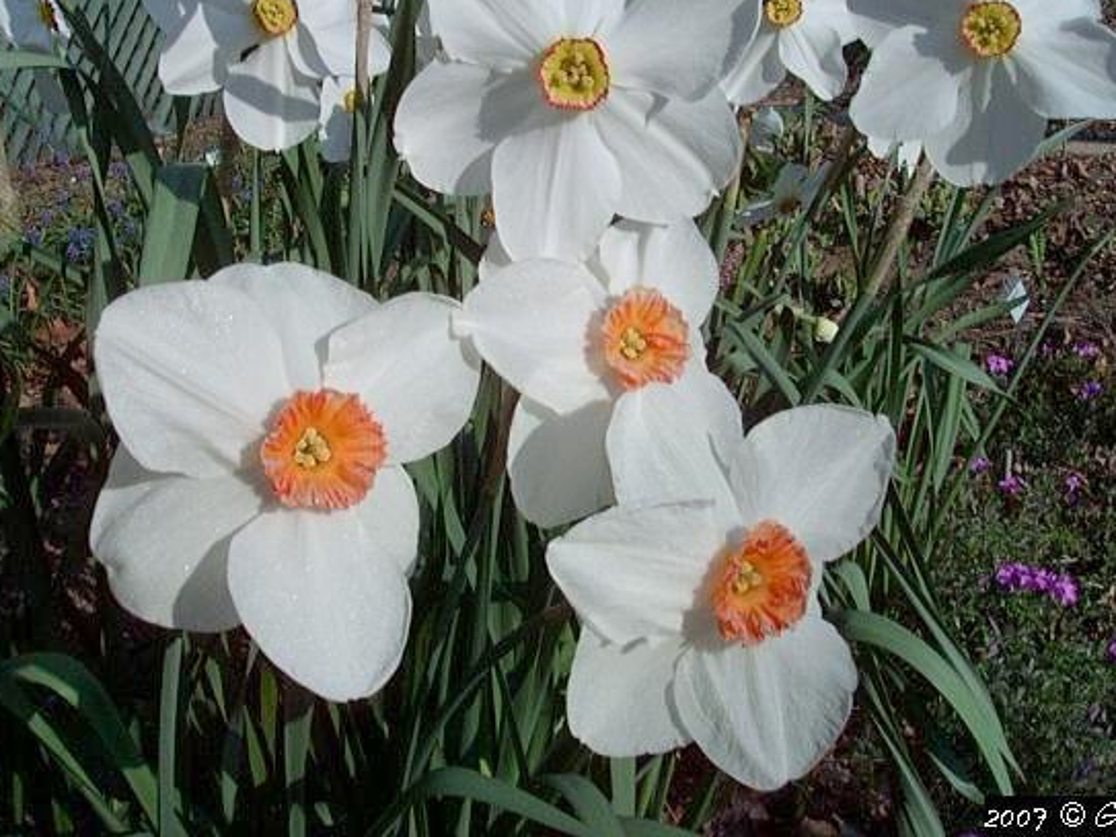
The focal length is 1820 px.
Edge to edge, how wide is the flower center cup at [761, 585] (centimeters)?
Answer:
~2.4 cm.
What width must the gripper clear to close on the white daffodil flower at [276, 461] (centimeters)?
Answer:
~7.7 cm.
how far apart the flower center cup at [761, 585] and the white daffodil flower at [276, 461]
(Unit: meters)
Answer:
~0.099 m.
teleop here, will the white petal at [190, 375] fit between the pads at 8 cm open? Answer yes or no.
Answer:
Yes.
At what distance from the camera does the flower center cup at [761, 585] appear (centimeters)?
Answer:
~36.3 cm.
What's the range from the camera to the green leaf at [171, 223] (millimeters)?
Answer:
~374 mm.
